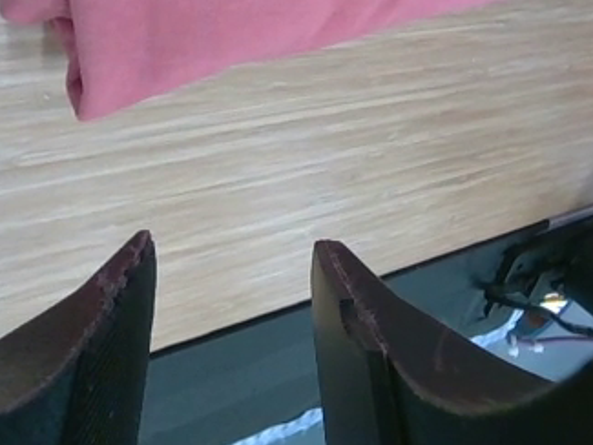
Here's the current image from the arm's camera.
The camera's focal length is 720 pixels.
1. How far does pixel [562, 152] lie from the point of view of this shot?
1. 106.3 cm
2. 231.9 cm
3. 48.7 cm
3
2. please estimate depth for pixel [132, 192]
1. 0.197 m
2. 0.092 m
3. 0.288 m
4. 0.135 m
3
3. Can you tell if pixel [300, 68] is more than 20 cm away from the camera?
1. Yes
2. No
1
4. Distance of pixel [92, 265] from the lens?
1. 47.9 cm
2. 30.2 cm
2
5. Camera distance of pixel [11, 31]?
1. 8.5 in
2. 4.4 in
1
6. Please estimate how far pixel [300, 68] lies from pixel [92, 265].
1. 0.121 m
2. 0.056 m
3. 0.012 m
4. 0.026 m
1
